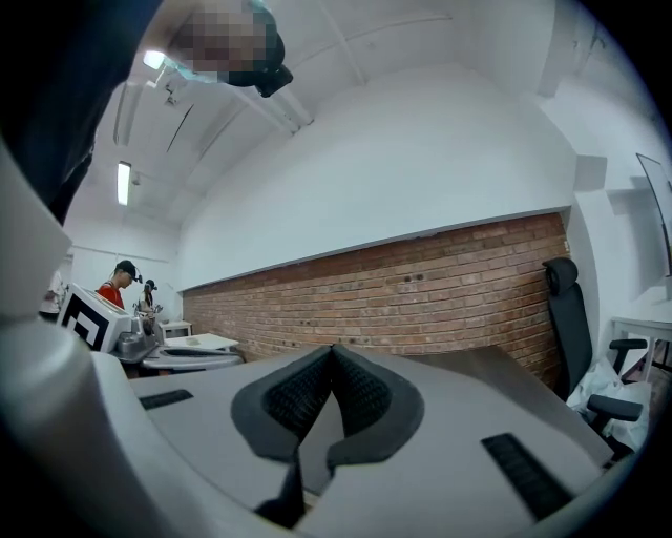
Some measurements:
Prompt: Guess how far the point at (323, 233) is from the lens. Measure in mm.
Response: 1027

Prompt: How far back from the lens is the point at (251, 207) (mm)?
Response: 1477

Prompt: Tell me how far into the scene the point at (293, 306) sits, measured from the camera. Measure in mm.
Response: 1244

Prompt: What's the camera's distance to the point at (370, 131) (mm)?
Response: 967

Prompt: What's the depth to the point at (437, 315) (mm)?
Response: 781

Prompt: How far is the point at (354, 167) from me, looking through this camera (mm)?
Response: 986

